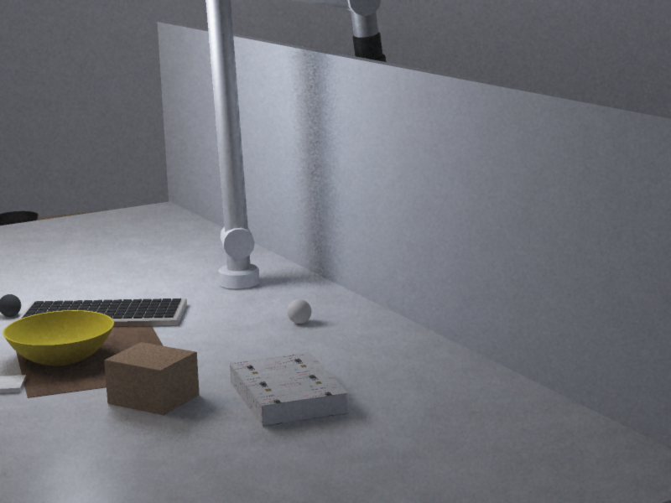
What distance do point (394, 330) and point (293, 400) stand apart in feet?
1.451

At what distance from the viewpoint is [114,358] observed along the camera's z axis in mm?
2043

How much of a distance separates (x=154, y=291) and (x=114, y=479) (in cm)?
88.1

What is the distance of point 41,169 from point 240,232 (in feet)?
9.040

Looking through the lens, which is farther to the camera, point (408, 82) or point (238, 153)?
point (238, 153)

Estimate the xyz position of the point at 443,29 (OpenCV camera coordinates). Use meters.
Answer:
(0.355, -0.731, 4.346)

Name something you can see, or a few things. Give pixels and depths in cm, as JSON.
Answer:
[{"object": "bowl", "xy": [59, 333], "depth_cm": 233.0}, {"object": "ball", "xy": [299, 311], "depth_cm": 238.8}]

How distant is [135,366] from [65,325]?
1.227 ft

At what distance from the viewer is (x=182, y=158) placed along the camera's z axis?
3.292 m

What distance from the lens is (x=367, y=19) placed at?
8.265 ft

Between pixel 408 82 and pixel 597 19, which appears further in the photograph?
pixel 597 19

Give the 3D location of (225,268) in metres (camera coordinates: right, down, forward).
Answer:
(-0.222, 0.035, 2.655)

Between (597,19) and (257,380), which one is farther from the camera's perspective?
(597,19)

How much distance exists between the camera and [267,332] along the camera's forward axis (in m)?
2.371

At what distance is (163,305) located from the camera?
97.94 inches

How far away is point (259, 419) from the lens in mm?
1963

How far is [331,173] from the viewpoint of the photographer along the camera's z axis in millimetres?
2600

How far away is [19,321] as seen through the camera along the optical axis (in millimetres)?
2300
